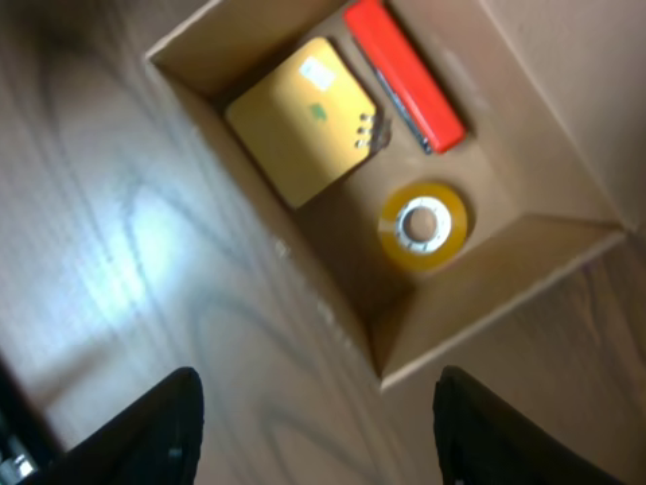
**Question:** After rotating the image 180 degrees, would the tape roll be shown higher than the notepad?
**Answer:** yes

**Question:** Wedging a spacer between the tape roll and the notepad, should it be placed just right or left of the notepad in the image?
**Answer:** right

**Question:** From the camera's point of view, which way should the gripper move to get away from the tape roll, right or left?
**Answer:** left

